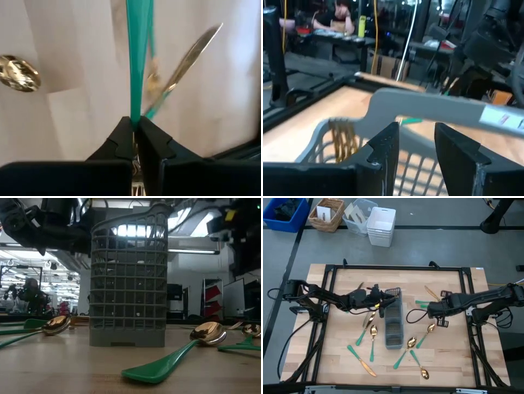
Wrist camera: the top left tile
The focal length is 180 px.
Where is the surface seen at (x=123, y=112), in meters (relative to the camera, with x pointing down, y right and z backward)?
(0.020, -0.011, -0.257)

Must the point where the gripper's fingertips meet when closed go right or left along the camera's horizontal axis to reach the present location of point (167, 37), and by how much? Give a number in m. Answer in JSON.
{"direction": "right", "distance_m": 0.050}

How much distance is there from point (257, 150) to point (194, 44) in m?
0.275

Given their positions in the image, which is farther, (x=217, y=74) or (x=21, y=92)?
(x=217, y=74)

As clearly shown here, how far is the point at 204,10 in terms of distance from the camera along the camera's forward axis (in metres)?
0.268

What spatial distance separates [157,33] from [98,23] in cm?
8.2

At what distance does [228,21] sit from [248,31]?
1.99 inches

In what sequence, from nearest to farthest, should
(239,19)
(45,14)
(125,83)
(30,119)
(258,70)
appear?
(45,14) < (30,119) < (125,83) < (239,19) < (258,70)

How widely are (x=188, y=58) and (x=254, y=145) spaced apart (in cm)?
25.6

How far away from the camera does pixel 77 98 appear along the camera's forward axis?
22.5 cm

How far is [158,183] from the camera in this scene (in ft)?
0.216

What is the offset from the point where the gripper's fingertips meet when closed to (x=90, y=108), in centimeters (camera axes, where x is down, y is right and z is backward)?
(-0.5, -5.6, -12.6)

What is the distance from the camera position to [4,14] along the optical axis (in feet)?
0.563

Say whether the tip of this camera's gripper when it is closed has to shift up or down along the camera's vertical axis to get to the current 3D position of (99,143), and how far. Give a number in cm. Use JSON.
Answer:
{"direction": "down", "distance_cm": 4.7}

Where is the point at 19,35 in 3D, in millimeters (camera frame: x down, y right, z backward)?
(-67, -120, -182)

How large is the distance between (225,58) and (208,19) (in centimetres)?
7.3

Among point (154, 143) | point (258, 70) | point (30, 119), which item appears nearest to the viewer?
point (154, 143)

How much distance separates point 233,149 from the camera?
1.235ft

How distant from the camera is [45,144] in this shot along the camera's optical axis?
0.732 ft

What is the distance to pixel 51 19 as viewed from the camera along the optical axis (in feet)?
0.624

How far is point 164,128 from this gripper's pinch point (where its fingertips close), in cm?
19.6

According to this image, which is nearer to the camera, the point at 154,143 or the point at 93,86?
the point at 154,143

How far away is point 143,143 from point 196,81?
239mm

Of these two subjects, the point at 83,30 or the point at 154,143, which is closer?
the point at 154,143

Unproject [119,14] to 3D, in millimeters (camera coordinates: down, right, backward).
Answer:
(-105, -14, -219)

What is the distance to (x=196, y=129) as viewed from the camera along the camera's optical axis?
32.5 centimetres

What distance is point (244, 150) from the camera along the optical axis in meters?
0.379
